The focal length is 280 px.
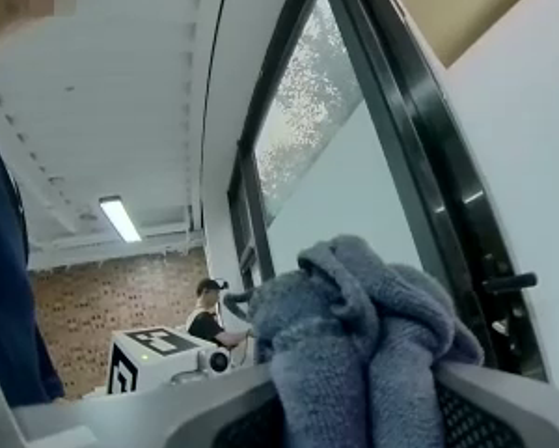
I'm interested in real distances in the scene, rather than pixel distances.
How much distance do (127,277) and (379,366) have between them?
179.65 inches

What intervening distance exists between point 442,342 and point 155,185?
342.1 centimetres

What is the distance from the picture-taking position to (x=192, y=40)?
1.623 m

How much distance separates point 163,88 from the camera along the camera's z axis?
1964 mm

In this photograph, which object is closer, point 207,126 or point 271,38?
point 271,38

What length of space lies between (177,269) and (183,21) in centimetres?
330.9

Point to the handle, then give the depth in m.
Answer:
(507, 282), 0.357 m

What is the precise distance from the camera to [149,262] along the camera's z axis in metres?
4.149

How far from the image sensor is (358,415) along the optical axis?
7.3 centimetres

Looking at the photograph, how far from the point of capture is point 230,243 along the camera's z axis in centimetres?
313.5

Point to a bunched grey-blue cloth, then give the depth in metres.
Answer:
(364,379), 0.078 metres

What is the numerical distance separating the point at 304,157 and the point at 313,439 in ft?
4.413

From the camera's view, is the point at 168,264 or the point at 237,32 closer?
the point at 237,32

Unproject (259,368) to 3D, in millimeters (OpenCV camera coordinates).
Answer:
(-8, 47, 90)

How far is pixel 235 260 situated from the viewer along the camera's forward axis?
3067 millimetres

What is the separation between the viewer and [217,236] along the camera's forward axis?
3176 millimetres

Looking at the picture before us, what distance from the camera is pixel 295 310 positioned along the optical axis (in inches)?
3.41

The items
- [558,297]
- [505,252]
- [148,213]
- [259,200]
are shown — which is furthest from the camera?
[148,213]

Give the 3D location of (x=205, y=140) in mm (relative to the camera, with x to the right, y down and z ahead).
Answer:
(-637, -688, 2423)
